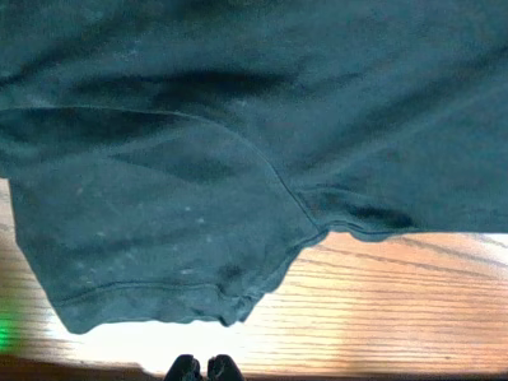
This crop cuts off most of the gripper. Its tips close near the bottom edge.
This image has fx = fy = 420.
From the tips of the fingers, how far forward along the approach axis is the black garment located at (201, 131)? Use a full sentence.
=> Depth-wise, along the approach, the black garment located at (201, 131) lies in front of the fingers by 4.3 inches.
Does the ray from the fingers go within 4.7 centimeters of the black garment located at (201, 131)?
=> yes
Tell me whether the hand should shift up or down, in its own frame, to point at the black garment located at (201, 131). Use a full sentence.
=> In the gripper's frame, the vertical direction toward the black garment located at (201, 131) is up.
